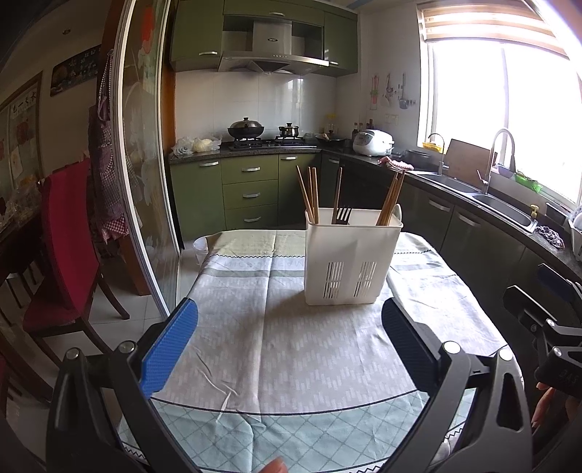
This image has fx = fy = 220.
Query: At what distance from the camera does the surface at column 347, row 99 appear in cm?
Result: 200.5 centimetres
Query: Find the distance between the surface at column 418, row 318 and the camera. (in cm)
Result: 33.2 centimetres
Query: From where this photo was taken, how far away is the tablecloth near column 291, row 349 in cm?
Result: 29.7 centimetres
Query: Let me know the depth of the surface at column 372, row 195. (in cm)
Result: 135.8 centimetres
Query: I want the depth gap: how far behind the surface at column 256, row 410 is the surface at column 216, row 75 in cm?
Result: 143.6 centimetres
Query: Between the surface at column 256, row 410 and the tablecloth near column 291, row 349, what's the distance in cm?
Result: 10.8 centimetres
